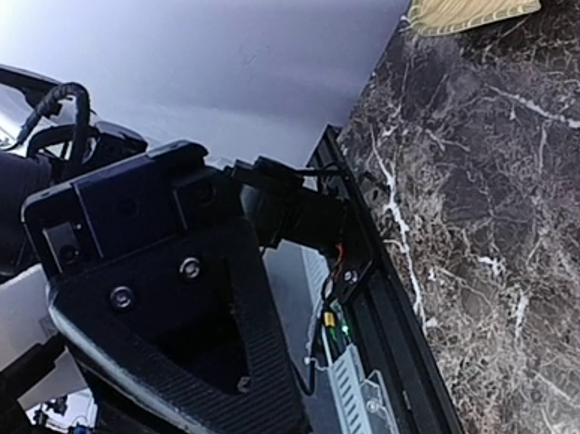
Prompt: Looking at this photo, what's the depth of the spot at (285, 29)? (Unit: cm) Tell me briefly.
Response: Measured from the camera, the spot at (285, 29) is 65.9 centimeters away.

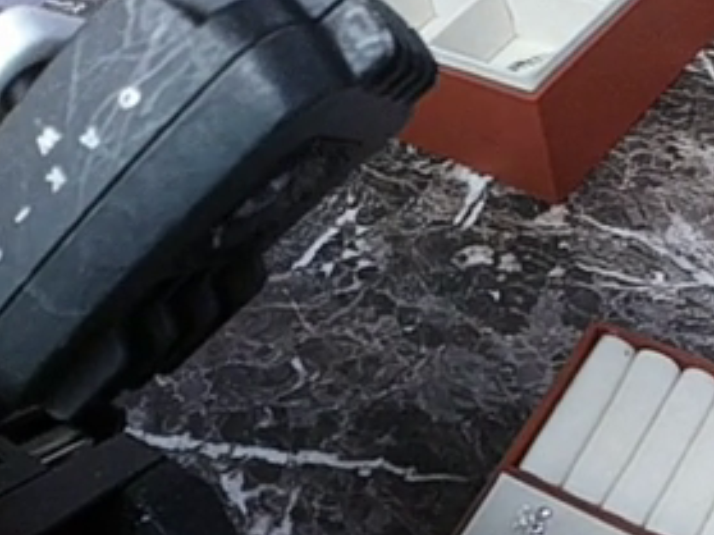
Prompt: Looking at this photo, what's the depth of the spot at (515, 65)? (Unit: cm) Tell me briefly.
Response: Measured from the camera, the spot at (515, 65) is 41.1 centimeters away.

